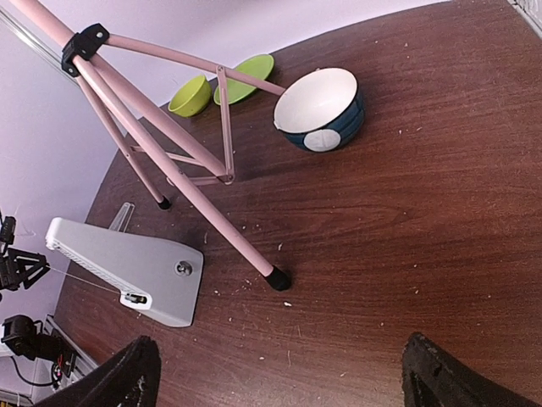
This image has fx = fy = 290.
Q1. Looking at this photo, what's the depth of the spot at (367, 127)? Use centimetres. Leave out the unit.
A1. 34.2

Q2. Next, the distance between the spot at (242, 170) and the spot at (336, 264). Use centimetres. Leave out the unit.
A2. 21.7

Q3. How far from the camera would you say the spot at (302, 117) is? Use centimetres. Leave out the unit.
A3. 36.5

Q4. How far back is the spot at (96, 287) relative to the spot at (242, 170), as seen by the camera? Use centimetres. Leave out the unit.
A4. 9.0

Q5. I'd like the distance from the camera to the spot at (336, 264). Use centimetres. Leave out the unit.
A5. 28.1

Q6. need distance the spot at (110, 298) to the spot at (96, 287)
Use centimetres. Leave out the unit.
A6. 8.4

